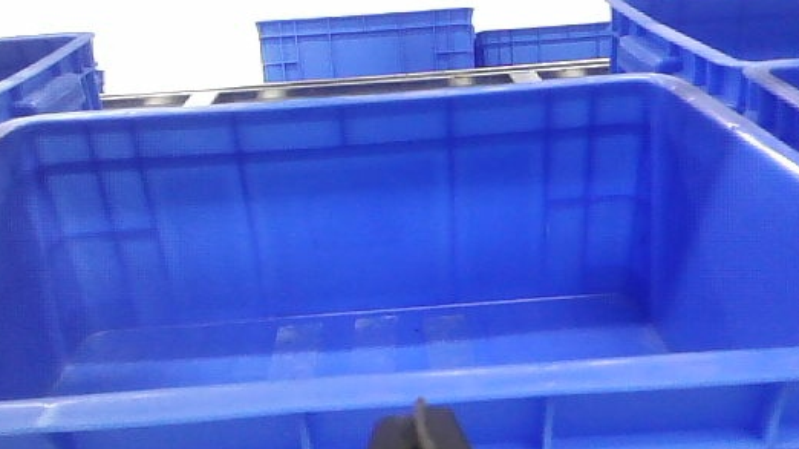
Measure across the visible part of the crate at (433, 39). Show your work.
Physical size ~ 39.6 cm
Opposite edges: (261, 52), (473, 38)
Size in pixels = sqrt((473 - 261)**2 + (52 - 38)**2) = 212 px
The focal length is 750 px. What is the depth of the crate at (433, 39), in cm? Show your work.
Distance = focal length * physical size / size in pixels = 750 * 39.6 / 212 = 140.1 cm
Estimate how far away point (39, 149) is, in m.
0.477
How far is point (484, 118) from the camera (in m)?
0.482
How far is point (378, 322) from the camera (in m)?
0.527
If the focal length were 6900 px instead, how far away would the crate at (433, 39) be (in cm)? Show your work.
Distance = focal length * physical size / size in pixels = 6900 * 39.6 / 212 = 1288.9 cm
